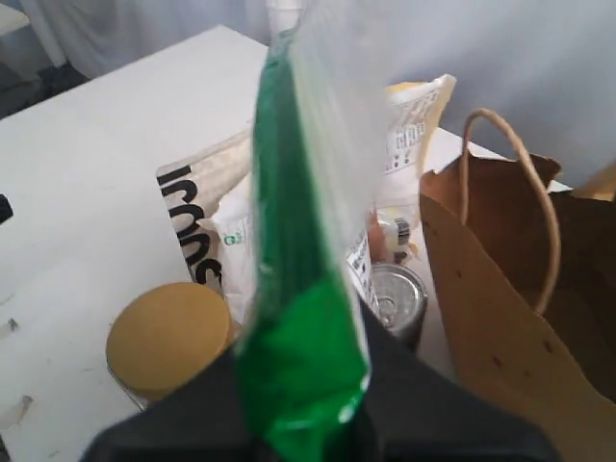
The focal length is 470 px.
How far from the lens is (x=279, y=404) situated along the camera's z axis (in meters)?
0.063

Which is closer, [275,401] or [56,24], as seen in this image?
[275,401]

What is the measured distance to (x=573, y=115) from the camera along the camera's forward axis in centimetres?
76.5

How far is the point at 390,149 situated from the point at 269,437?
1.499 ft

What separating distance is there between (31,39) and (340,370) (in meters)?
2.870

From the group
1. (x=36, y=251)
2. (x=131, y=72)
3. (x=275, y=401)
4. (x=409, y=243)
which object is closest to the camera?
(x=275, y=401)

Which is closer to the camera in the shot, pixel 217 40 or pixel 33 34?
pixel 217 40

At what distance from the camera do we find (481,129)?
0.900m

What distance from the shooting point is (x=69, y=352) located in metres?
0.538

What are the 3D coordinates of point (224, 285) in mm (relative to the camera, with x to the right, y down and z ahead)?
(-71, 64, 406)

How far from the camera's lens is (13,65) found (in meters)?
2.460

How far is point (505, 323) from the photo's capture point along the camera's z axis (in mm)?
282

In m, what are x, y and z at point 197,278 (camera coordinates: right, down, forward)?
(-0.107, 0.066, 0.466)

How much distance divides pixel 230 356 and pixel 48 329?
1.879 feet

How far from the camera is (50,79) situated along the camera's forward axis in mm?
2508

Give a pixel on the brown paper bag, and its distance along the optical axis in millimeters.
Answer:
(481, 319), 313 millimeters

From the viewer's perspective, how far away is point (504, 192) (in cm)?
37.6

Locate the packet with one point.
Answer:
[299,328]

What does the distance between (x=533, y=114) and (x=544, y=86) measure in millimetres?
54
